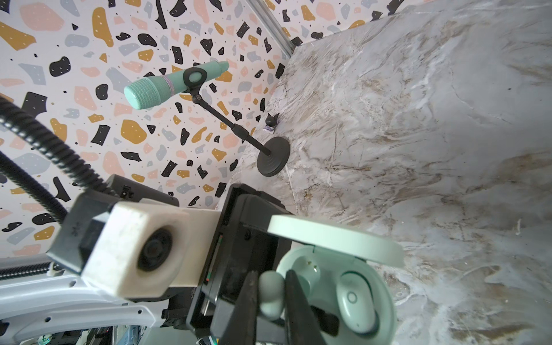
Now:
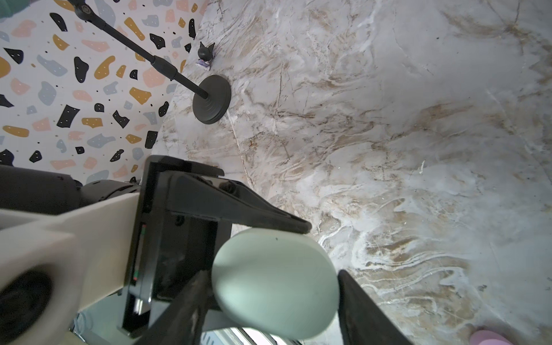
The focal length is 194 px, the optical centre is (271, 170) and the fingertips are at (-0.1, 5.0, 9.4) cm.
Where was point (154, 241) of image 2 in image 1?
[227, 248]
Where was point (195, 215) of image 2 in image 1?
[261, 229]
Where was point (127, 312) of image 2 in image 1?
[196, 309]
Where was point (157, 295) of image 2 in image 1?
[222, 295]
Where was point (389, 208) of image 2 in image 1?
[477, 277]
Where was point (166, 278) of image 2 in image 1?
[230, 283]
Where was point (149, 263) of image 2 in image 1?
[221, 266]
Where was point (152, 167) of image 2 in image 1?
[233, 191]
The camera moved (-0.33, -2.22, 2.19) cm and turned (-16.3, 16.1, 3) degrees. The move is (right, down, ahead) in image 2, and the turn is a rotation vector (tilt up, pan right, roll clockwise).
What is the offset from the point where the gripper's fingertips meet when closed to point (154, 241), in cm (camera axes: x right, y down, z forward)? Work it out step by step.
Match in image 1: (227, 248)
Lens distortion: small
Corrected for the turn = (227, 248) rotated by (16.3, -16.1, -3) degrees = (173, 197)
Parallax in y = 197 - 241 = -44 px
Pixels from centre = 197 - 170 = 27 px
Depth = (focal length * move down - pixels from centre * move ahead) / parallax = (194 * (-2.22) - 27 * 2.19) / (-44) = (-430.68 - 59.13) / (-44) = -489.81 / (-44) = 11.1 cm
Right of the camera ≈ -6.7 cm
Down from the camera ≈ 3.8 cm
Offset = (right, down, depth) - fingertips = (-6.7, 3.8, 11.1) - (-0.1, 5.0, 9.4) = (-6.6, -1.2, 1.7) cm
Would closing now pinch that exact spot? no
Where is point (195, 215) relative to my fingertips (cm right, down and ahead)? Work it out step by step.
Match in image 1: (261, 229)
Lens distortion: small
Corrected for the turn = (261, 229) rotated by (16.3, -16.1, -3) degrees = (207, 175)
Parallax in y = 175 - 215 = -40 px
Pixels from centre = 175 - 170 = 5 px
Depth = (focal length * move down - pixels from centre * move ahead) / parallax = (194 * (-2.22) - 5 * 2.19) / (-40) = (-430.68 - 10.95) / (-40) = -441.63 / (-40) = 11.0 cm
Right of the camera ≈ -4.4 cm
Down from the camera ≈ 2.4 cm
Offset = (right, down, depth) - fingertips = (-4.4, 2.4, 11.0) - (-0.1, 5.0, 9.4) = (-4.3, -2.6, 1.6) cm
Would closing now pinch that exact spot? no
